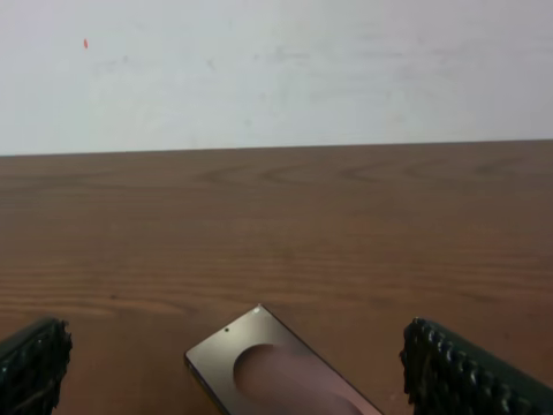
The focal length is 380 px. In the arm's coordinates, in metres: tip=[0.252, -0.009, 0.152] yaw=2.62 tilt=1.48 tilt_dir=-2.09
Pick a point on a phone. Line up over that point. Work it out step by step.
Phone: pixel (260, 372)
Where the gripper would land: below the picture
Error right in the picture ~ 0.012 m
Error up in the picture ~ 0.099 m
Picture right, in the arm's axes = (cos(yaw), sin(yaw)) = (cos(2.62), sin(2.62)) = (-0.867, 0.498)
Picture up, in the arm's axes = (-sin(yaw), cos(yaw)) = (-0.498, -0.867)
Move = error right * picture right + error up * picture up = 0.012 * (-0.867, 0.498) + 0.099 * (-0.498, -0.867) = (-0.060, -0.080) m
Target = tip + move = (0.252, -0.009) + (-0.060, -0.080) = (0.192, -0.089) m
Distance to move = sqrt((-0.060)**2 + (-0.080)**2) = 0.100 m
Lined up before the move (within 0.02 m)? 0.100 >= 0.02, so no
